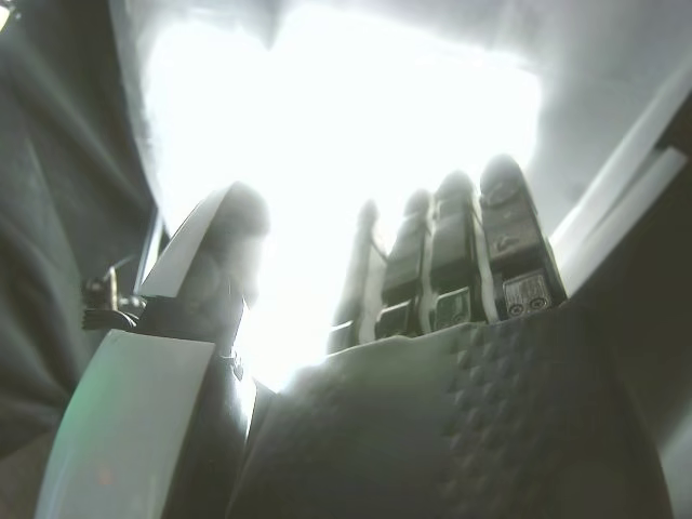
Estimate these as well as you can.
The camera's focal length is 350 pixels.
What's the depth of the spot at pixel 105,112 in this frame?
513 millimeters
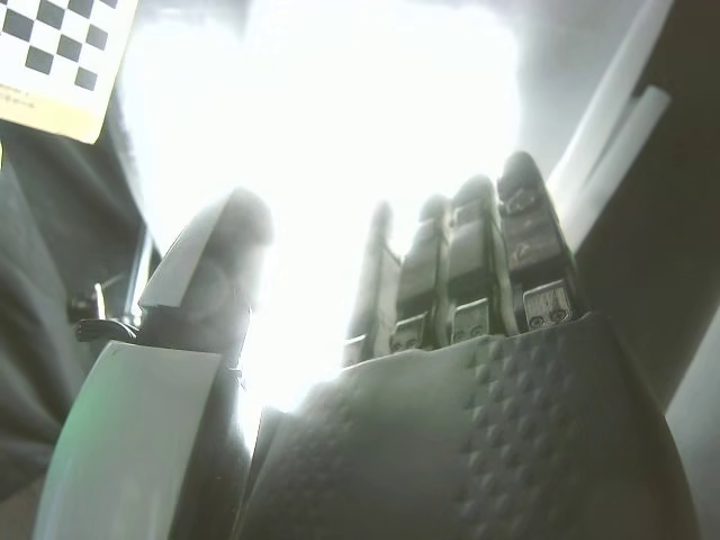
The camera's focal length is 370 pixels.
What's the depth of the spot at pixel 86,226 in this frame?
582 millimeters
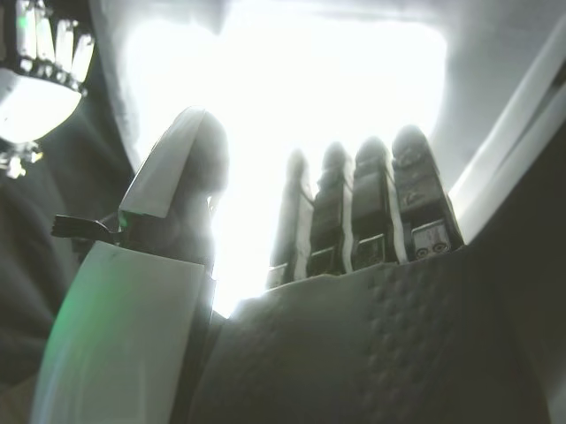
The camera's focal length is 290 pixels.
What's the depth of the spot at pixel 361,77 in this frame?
328 millimeters
